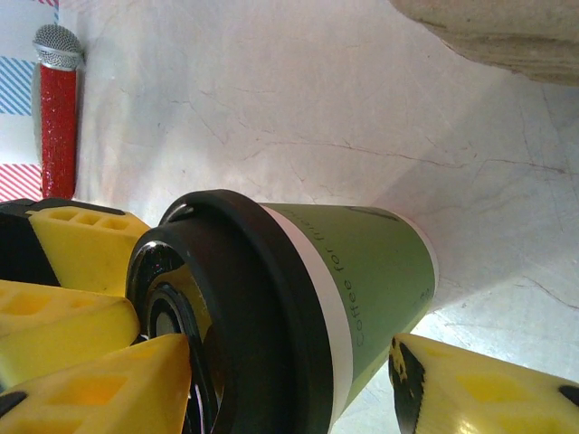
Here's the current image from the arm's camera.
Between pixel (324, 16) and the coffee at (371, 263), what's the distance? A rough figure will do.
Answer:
about 0.15 meters
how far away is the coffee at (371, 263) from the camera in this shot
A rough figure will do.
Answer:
about 0.12 meters
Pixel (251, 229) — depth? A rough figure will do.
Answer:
about 0.10 meters
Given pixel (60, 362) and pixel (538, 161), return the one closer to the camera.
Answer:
pixel (60, 362)
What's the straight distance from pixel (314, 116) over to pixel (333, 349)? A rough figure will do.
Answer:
about 0.15 meters
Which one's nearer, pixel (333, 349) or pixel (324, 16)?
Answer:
pixel (333, 349)
